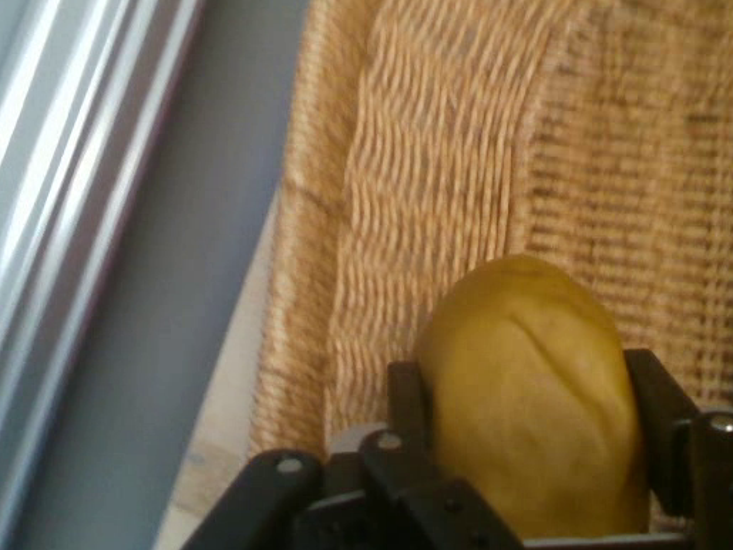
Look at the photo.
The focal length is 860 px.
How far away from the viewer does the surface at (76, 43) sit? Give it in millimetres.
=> 420
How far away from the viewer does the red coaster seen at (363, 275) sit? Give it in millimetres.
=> red coaster not visible
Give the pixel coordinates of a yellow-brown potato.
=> (535, 388)
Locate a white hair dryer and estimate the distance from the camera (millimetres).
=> white hair dryer not visible
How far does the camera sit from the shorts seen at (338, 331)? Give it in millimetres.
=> shorts not visible
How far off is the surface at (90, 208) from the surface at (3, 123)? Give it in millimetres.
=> 57
